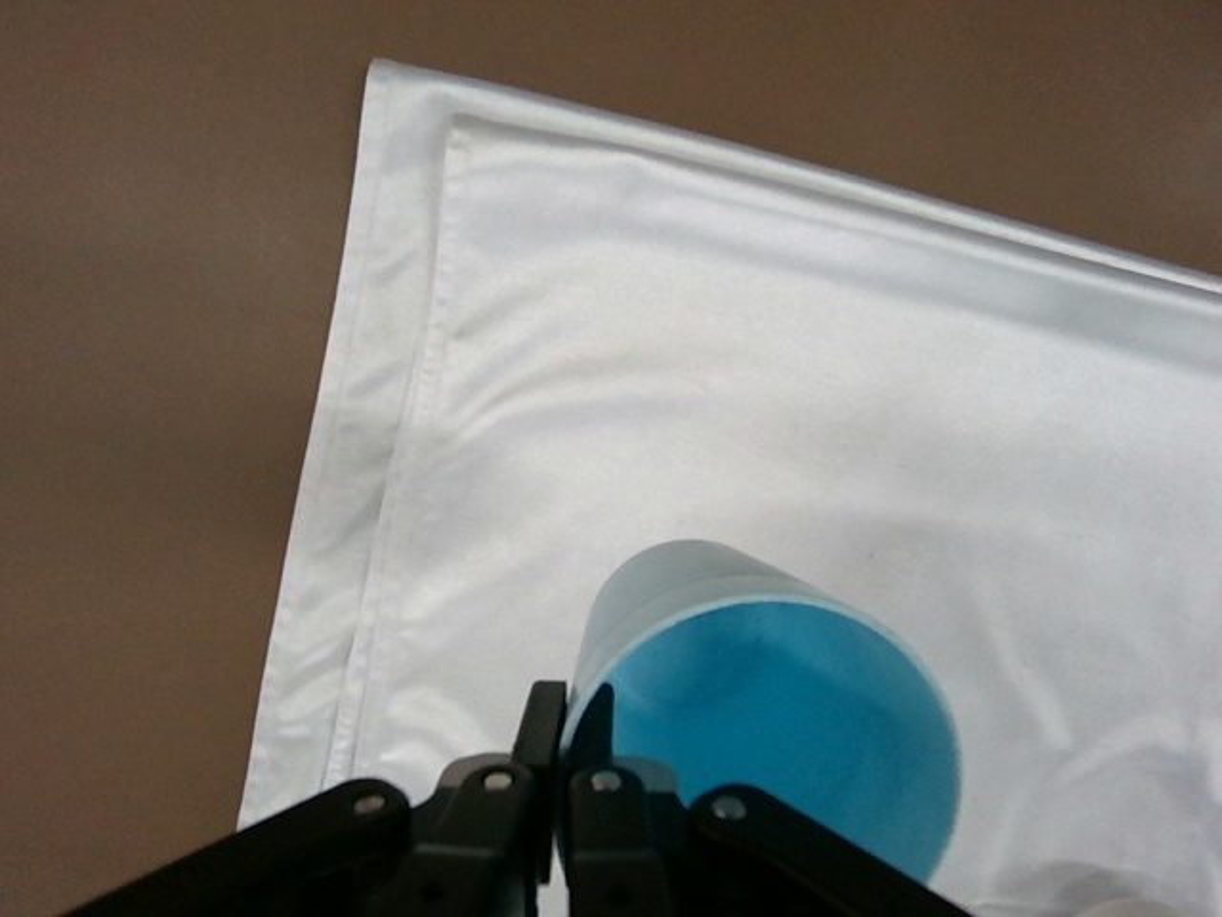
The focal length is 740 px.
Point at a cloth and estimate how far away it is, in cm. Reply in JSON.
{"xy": [621, 335], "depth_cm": 35.3}
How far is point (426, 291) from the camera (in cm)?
34.8
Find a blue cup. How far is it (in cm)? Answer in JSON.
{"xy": [749, 679], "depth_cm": 21.1}
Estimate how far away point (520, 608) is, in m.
0.375
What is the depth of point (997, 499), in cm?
37.4
